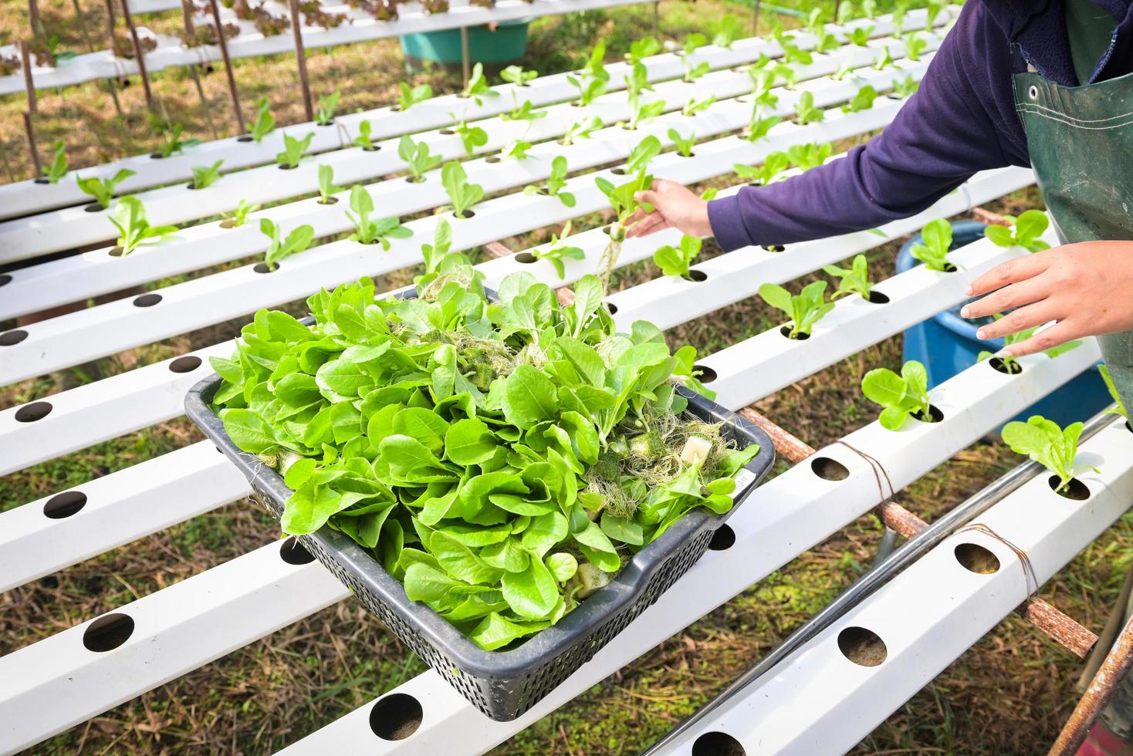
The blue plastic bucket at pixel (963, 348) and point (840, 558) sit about 14 inches from each other.
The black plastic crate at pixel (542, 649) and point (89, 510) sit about 21 inches from each other.
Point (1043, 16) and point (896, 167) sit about 9 inches from each other.
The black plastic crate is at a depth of 34 inches.
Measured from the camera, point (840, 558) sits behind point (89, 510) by 18 inches.
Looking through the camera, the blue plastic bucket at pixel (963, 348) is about 64 inches away.
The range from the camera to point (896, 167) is 48 inches.
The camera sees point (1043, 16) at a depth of 41 inches.
